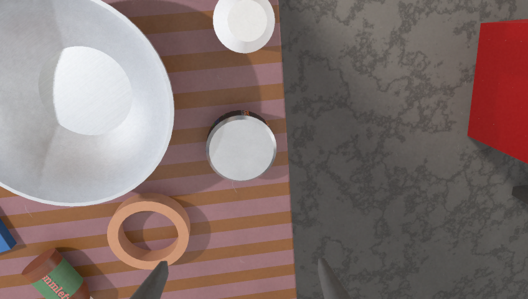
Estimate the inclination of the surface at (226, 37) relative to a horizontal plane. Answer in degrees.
about 64 deg
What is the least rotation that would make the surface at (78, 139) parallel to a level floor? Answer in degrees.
about 35 deg
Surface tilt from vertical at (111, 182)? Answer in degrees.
about 27 deg
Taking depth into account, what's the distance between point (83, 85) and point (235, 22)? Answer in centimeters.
about 23.3 cm
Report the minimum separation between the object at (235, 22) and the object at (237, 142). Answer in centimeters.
about 7.5 cm
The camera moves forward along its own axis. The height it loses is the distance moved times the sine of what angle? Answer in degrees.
about 70 deg
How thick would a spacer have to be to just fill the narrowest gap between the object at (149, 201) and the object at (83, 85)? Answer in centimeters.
about 4.8 cm
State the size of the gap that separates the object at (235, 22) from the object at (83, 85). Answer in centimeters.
about 5.9 cm
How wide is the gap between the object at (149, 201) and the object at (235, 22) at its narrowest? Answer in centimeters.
about 21.2 cm
